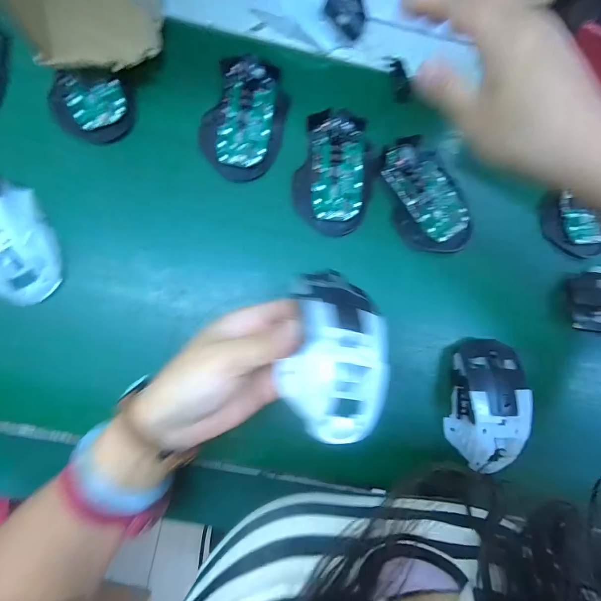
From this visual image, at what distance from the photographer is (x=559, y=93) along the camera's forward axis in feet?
0.54

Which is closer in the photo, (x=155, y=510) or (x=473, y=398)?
(x=155, y=510)

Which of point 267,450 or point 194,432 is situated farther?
point 267,450

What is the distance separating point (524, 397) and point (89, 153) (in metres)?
0.44

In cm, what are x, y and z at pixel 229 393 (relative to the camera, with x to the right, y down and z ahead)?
(-4.4, 5.8, 19.8)

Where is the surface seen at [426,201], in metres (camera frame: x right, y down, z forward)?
(0.122, -0.096, 0.307)

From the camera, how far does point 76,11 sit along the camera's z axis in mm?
272

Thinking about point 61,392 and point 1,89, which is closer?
point 1,89

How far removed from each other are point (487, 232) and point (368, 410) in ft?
0.79

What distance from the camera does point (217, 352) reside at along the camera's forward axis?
189mm

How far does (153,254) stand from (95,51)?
179 millimetres

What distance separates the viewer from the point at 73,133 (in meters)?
0.29

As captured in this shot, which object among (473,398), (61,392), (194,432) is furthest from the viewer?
(61,392)

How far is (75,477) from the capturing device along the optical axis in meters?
0.20

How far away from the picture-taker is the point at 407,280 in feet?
1.06

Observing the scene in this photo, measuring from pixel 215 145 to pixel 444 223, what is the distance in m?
0.23

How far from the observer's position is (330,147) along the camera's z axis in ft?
0.98

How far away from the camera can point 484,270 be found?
0.34 m

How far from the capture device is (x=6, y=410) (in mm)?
380

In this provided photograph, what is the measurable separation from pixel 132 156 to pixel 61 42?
95mm

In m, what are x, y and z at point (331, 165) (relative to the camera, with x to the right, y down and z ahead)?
(0.029, -0.128, 0.301)

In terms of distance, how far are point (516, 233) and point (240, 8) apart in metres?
0.36

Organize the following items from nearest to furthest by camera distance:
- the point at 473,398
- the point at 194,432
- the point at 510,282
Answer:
the point at 194,432, the point at 473,398, the point at 510,282
